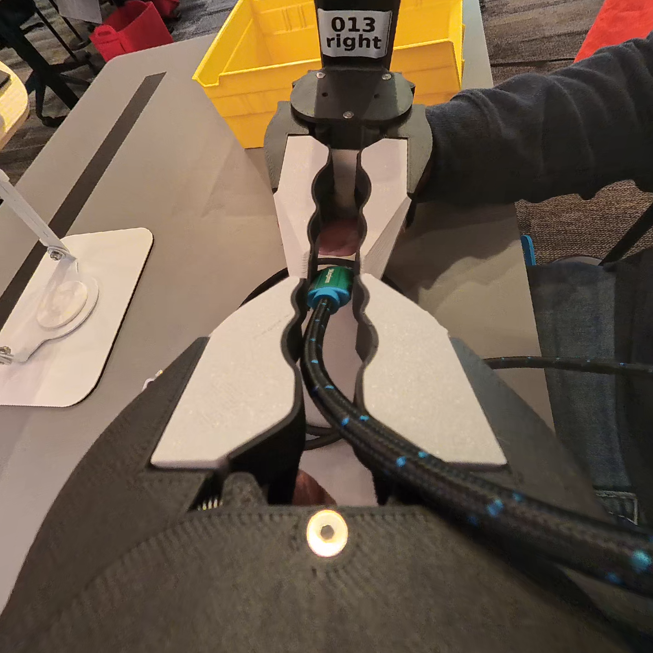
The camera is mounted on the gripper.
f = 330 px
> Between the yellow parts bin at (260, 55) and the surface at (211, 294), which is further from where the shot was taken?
The yellow parts bin at (260, 55)
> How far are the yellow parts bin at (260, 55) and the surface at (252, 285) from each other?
About 38.5 cm
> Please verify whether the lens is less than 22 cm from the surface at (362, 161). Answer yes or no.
Yes
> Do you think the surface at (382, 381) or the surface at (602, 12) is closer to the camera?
The surface at (382, 381)
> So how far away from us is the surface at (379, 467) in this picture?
About 7.3 cm
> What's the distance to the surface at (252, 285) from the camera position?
About 34.5 cm
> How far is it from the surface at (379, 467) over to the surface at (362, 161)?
About 15.5 cm
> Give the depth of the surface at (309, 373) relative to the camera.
About 9.8 cm
